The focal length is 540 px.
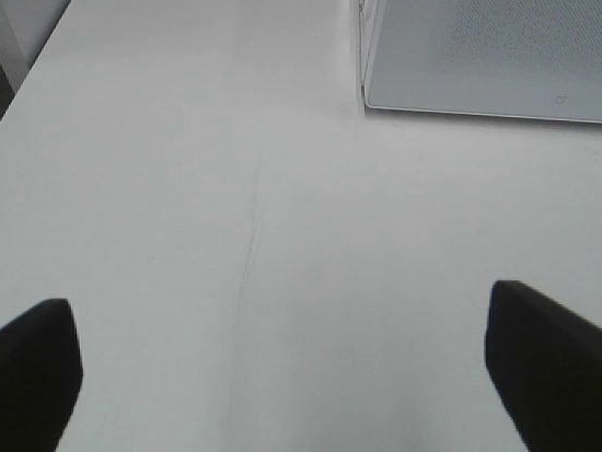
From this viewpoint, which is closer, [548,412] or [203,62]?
[548,412]

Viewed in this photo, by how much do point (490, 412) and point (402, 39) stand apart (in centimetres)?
29.7

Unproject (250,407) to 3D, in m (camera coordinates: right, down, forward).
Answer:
(-0.033, 0.118, 0.361)

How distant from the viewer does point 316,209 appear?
0.46 m

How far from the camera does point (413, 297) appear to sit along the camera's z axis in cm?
41.6

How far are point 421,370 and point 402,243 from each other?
0.347 feet

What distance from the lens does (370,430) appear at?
0.36 meters

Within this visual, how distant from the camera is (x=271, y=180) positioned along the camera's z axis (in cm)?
48.1

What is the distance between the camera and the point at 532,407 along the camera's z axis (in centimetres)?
10.8

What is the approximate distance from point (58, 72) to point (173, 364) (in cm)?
35.8

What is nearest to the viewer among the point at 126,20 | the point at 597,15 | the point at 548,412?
the point at 548,412

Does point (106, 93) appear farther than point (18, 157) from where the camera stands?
Yes

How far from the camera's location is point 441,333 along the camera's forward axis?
1.311ft

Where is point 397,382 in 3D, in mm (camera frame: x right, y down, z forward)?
(65, 106, 376)

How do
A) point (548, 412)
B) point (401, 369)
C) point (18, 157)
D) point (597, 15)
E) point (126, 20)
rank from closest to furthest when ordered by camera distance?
1. point (548, 412)
2. point (401, 369)
3. point (597, 15)
4. point (18, 157)
5. point (126, 20)

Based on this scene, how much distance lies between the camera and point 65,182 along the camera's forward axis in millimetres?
470

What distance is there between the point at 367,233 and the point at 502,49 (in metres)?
0.20

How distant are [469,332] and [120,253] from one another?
0.27 m

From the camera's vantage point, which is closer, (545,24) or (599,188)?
(545,24)

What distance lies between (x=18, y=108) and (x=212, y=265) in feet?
0.90

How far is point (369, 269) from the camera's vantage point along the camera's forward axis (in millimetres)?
429

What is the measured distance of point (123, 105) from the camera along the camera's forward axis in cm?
53.3

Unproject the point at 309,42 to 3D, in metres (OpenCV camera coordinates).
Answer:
(0.009, -0.210, 0.608)
